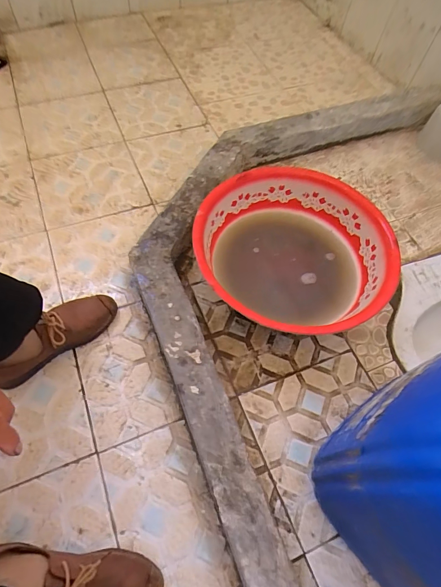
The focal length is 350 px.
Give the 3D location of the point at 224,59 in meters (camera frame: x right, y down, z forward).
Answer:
(0.012, -0.780, 1.157)

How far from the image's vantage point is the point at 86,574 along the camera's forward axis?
0.428 m

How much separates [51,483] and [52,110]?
0.968m

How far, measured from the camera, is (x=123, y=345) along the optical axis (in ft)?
2.187

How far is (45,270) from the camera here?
29.00 inches

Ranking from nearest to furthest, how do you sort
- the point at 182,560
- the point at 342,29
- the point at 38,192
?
the point at 182,560
the point at 38,192
the point at 342,29

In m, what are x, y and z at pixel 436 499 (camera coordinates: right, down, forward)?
(0.165, 0.157, 0.266)

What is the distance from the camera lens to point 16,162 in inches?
34.25

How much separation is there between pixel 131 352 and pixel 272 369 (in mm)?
270

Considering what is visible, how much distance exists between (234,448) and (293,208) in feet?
1.787

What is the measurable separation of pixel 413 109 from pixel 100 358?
3.493 feet

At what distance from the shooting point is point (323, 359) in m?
0.676

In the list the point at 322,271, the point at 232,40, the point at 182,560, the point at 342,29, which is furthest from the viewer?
the point at 342,29

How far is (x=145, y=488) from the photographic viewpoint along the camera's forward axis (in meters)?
0.550

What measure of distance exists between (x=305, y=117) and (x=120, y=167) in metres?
0.505

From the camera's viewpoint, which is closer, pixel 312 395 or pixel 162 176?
pixel 312 395

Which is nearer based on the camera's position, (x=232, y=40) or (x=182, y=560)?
(x=182, y=560)

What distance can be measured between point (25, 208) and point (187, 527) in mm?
745

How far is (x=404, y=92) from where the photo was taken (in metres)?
1.009

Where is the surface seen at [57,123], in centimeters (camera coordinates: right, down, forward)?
(-45.5, -47.5, 97.2)

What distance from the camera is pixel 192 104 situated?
107.1 cm

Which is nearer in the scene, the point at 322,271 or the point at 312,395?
the point at 312,395

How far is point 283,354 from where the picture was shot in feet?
2.218
